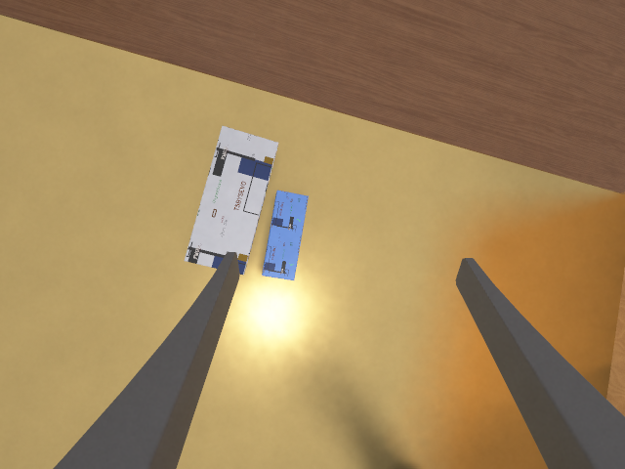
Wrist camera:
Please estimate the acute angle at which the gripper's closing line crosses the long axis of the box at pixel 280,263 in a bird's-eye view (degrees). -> 82 degrees.
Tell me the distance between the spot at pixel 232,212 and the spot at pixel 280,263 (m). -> 0.085 meters.
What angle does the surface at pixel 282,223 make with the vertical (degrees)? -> 90 degrees.
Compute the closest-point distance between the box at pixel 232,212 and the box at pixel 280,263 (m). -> 0.013 meters.
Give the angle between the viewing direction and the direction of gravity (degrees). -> 10 degrees.
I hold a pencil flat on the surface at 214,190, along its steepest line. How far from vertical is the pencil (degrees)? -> 90 degrees.
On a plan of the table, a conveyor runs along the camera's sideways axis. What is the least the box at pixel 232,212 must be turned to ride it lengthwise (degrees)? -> 76 degrees.
